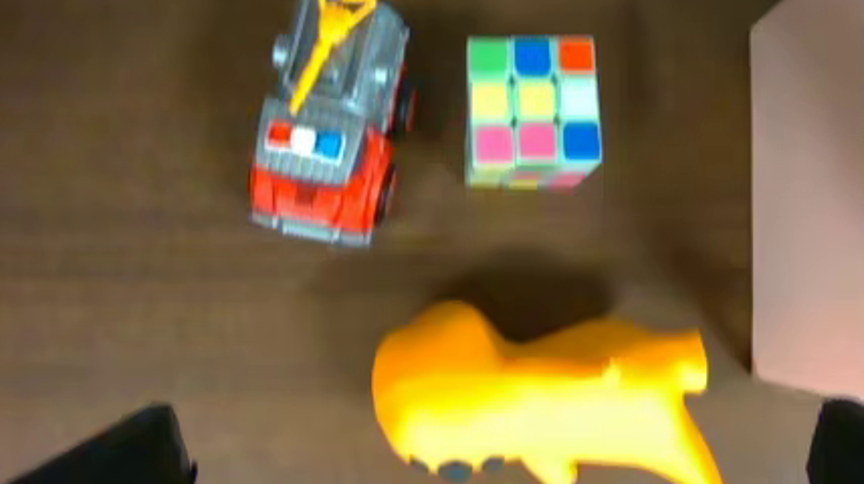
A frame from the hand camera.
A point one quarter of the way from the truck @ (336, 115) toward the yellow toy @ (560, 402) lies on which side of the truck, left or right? Right
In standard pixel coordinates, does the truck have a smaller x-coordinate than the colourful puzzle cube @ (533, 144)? Yes
